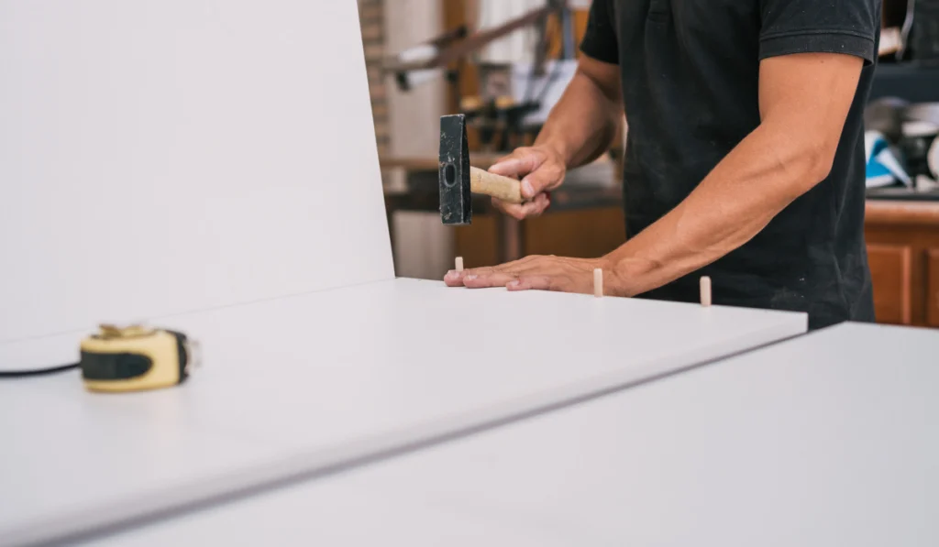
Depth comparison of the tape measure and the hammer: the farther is the hammer.
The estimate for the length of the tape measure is 0.08 m.
